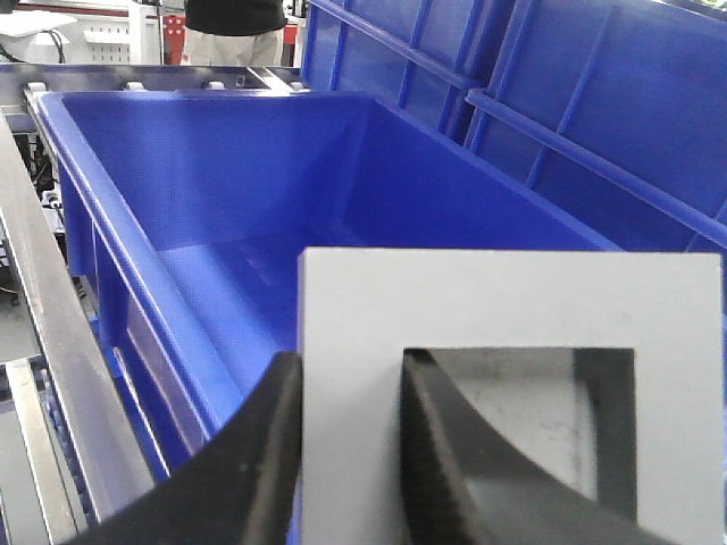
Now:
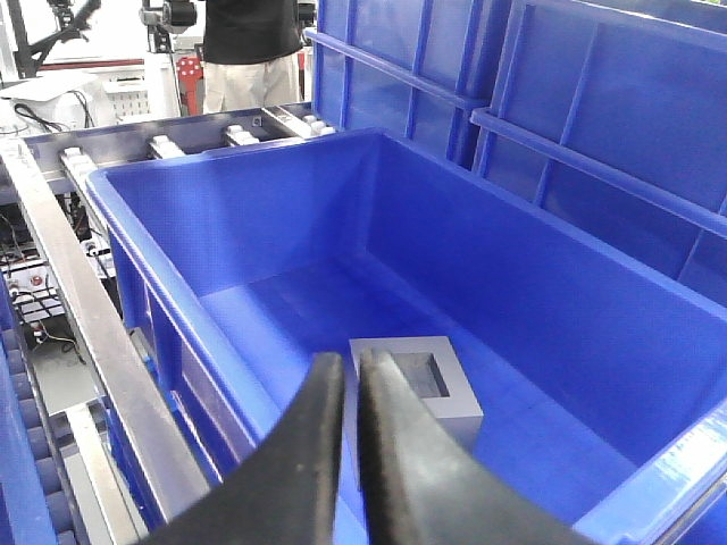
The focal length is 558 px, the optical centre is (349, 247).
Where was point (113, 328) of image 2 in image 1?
[55, 274]
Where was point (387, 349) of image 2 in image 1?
hidden
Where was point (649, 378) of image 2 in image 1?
hidden
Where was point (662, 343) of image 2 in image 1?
hidden
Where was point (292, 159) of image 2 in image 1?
[273, 113]
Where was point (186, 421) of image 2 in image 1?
[126, 381]
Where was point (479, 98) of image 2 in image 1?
[477, 78]
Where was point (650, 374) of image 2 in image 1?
hidden
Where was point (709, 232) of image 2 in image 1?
[704, 237]
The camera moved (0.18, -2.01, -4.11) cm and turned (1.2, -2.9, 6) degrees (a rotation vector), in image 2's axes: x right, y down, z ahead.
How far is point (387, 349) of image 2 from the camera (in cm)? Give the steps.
Same point in image 1: hidden, so can't triangulate
Estimated depth ≈ 47.6 cm
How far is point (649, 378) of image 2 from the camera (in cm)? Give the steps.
Same point in image 1: hidden, so can't triangulate
Estimated depth ≈ 46.9 cm
